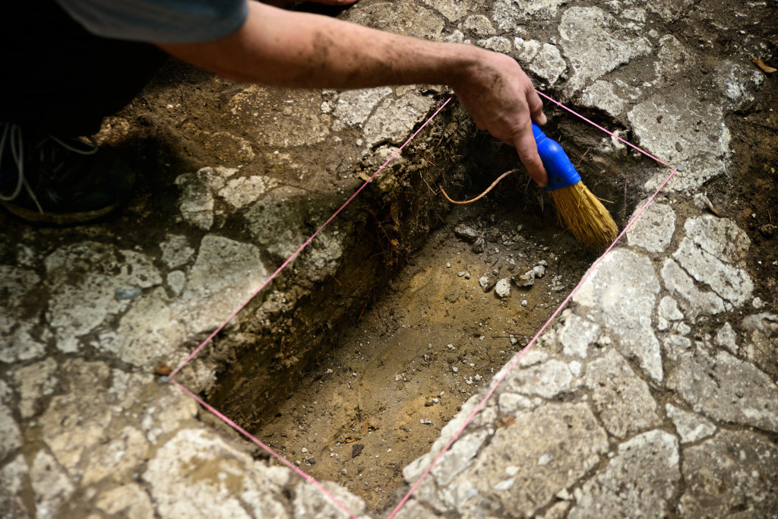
<question>The light gray rock at x=626, y=305 to the blue brush handle at x=555, y=161, how far? (Unit: inches) A rough figure will do.</question>
<answer>9 inches</answer>
